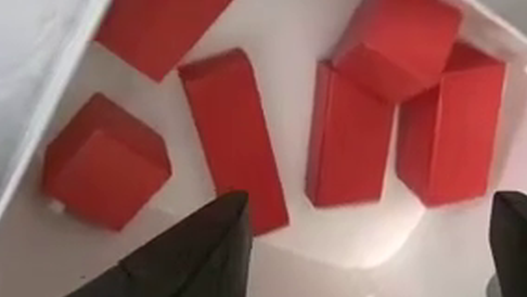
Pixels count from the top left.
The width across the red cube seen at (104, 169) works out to 35 millimeters.
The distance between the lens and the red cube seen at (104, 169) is 188 millimeters.
